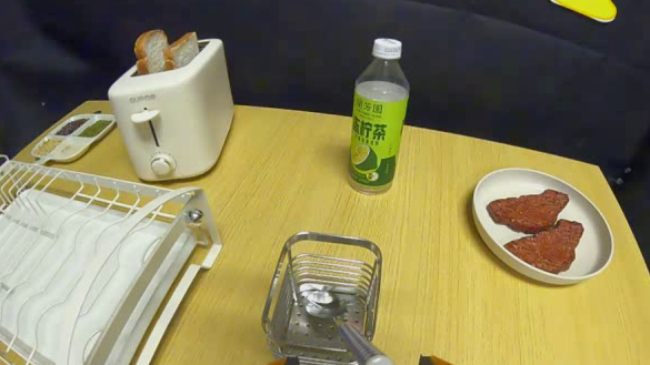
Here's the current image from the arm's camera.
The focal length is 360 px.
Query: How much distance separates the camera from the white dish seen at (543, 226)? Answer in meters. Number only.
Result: 0.383
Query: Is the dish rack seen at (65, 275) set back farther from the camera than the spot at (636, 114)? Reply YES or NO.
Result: NO
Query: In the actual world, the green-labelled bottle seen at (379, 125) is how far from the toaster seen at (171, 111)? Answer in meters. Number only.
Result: 0.239
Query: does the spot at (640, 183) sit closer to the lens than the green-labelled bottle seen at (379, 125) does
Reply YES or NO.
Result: NO
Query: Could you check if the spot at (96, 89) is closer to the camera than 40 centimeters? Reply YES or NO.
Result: NO
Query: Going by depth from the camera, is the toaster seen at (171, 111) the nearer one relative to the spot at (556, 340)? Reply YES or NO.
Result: NO
